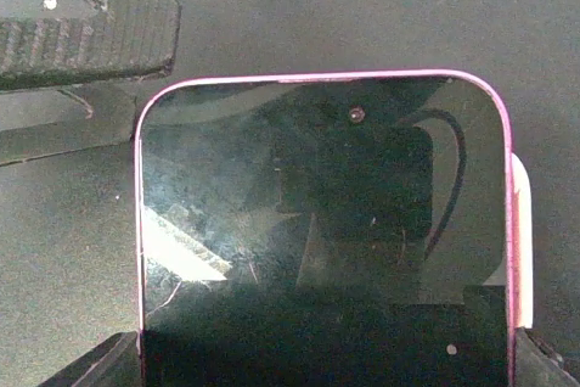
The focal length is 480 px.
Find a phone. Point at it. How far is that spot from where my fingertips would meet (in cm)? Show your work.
Where the fingertips would meet: pixel (323, 359), depth ≈ 9.6 cm
Phone: pixel (324, 213), depth ≈ 8.8 cm
Forward = object depth - fingertip depth = 8.8 - 9.6 = -0.8 cm
Right of the fingertips ≈ 0.0 cm
Down from the fingertips ≈ -3.0 cm
Straight-line distance = √(forward² + right² + down²) = √((-0.8)² + 0.0² + (-3.0)²) = 3.1 cm
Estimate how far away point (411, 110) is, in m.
0.09
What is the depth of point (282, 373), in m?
0.09
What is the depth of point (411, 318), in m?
0.09
